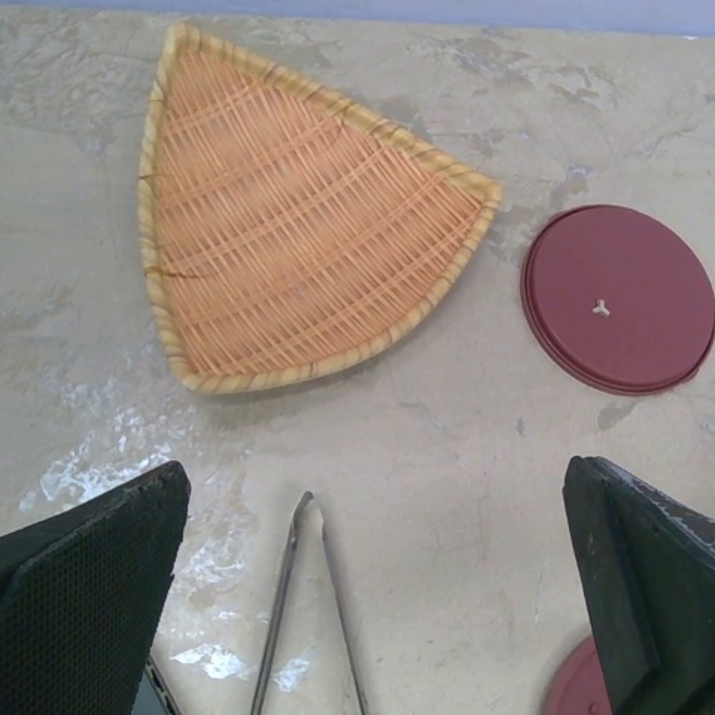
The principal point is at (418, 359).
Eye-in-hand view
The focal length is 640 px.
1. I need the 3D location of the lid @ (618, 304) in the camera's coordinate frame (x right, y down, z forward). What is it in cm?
(13.7, -3.8, 44.1)
